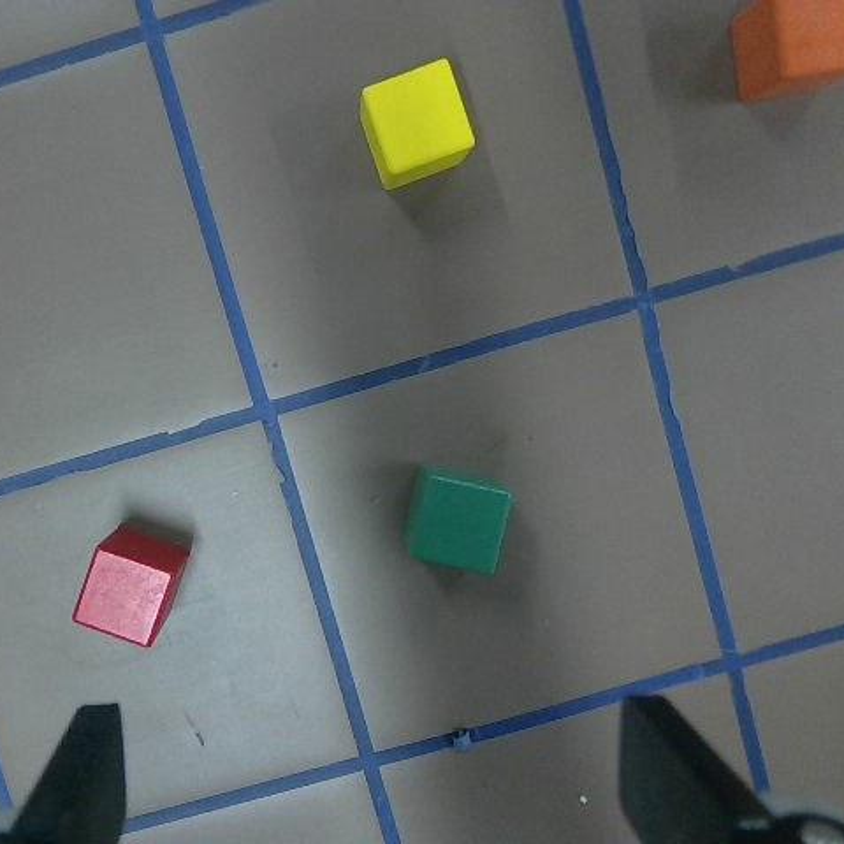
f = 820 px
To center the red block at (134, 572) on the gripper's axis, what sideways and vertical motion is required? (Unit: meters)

left 0.110 and down 0.061

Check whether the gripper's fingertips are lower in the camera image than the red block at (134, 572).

yes

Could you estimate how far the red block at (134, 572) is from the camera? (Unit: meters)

0.466

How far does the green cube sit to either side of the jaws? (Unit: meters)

right 0.074

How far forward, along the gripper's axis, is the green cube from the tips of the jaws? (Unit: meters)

0.297

